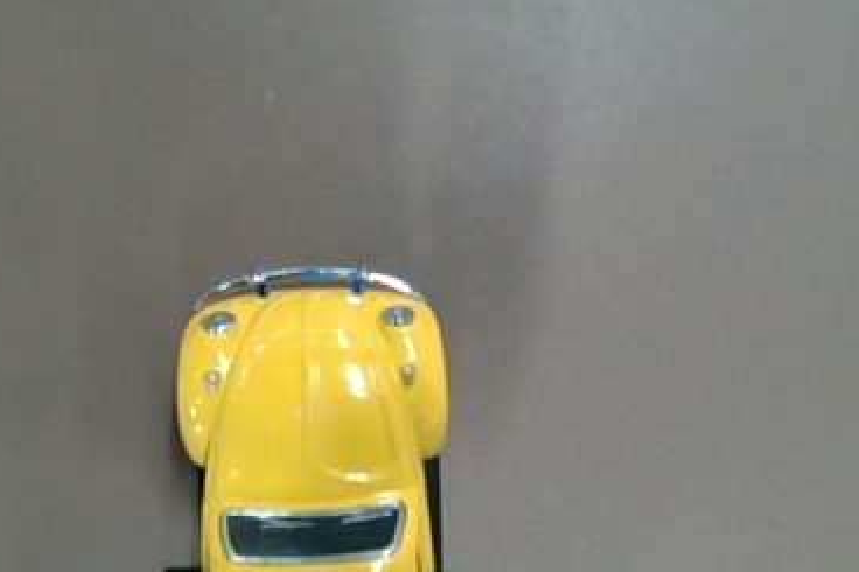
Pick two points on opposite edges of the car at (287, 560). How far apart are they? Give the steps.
Physical size ≈ 3.9 cm
Edges: (201, 560), (437, 560)
Size in pixels = 437 − 201 = 236 px
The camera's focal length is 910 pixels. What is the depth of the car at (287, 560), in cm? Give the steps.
Distance = focal length × physical size / size in pixels = 910 × 3.9 / 236 = 15.0 cm
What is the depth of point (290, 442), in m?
0.144
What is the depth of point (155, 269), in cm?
17.6
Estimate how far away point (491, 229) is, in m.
0.178
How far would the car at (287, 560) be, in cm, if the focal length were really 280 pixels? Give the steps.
Distance = focal length × physical size / size in pixels = 280 × 3.9 / 236 = 4.6 cm
